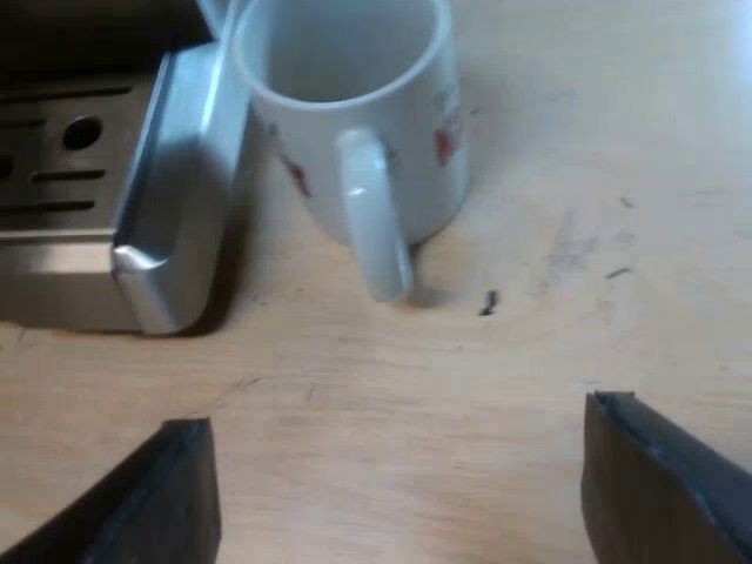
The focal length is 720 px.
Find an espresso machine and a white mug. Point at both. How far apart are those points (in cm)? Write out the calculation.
Espresso machine: pixel (123, 94), depth ~ 32.2 cm
White mug: pixel (354, 79), depth ~ 31.9 cm
Difference in the image plane ~ 10.3 cm
Depth difference = 32.2 - 31.9 = 0.3 cm
Distance = sqrt(difference in the image plane**2 + depth difference**2) = sqrt(10.3**2 + 0.3**2) = 10.3 cm
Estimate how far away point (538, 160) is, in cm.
34.0
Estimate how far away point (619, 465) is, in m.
0.10
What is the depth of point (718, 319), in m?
0.29
